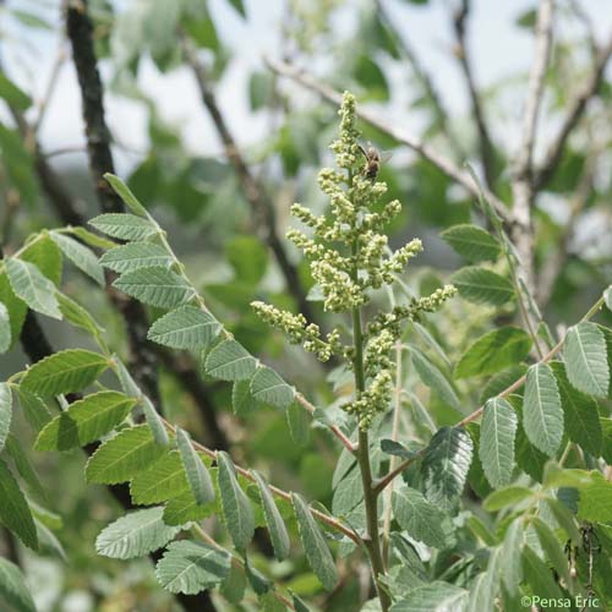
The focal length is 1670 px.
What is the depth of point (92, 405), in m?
0.63
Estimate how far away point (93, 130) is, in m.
0.83
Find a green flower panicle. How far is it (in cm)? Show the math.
Position in the image: (353, 268)
Edge pixels: (345, 92), (365, 427)
Apparent size = √((365 − 345)² + (427 − 92)²) = 336 px
True size ≈ 12.4 cm
Distance from the camera = focal length × true size / apparent size = 1670 × 12.4 / 336 = 61.6 cm
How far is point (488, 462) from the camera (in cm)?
61.5
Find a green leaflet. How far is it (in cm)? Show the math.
Position in the image: (235, 504)
Edge pixels: (220, 451), (245, 550)
Apparent size = √((245 − 220)² + (550 − 451)²) = 102 px
True size ≈ 3.7 cm
Distance from the camera = focal length × true size / apparent size = 1670 × 3.7 / 102 = 60.6 cm
